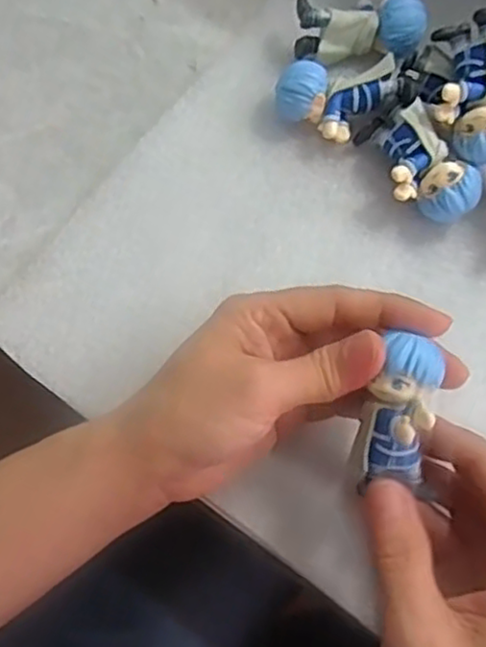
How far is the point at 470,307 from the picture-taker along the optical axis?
34.2cm

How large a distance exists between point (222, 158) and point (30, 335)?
13.0 centimetres

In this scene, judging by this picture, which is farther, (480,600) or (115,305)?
(115,305)

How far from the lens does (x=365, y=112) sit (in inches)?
13.84

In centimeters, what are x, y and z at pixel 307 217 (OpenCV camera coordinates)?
(3.0, -5.1, 34.9)

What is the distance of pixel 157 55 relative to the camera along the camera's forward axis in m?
0.371

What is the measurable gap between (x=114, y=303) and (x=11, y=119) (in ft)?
0.381

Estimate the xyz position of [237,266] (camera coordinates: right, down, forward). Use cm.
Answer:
(-0.3, -2.7, 33.5)

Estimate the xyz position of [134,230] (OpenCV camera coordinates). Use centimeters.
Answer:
(-5.2, -4.4, 33.3)

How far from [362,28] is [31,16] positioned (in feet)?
0.564

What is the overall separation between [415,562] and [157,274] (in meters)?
0.168

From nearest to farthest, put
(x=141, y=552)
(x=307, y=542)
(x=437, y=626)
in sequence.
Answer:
1. (x=437, y=626)
2. (x=307, y=542)
3. (x=141, y=552)

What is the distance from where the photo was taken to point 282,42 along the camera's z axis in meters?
0.375

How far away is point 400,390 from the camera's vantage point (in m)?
0.256

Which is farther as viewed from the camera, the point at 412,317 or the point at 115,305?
the point at 115,305

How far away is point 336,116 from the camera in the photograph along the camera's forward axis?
348 millimetres

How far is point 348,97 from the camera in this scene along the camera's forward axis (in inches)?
13.75

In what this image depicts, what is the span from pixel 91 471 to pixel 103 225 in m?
0.127

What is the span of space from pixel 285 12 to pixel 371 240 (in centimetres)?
13.3

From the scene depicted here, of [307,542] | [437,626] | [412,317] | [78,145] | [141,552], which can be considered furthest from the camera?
[141,552]

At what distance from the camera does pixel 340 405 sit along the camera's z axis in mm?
301

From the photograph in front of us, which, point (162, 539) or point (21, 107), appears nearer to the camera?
point (21, 107)

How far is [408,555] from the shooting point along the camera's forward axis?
249 mm
